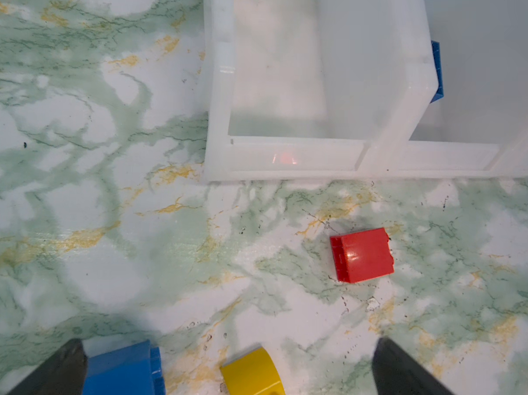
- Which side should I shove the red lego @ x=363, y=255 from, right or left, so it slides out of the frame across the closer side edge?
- left
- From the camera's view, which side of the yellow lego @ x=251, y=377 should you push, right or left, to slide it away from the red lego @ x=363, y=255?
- right
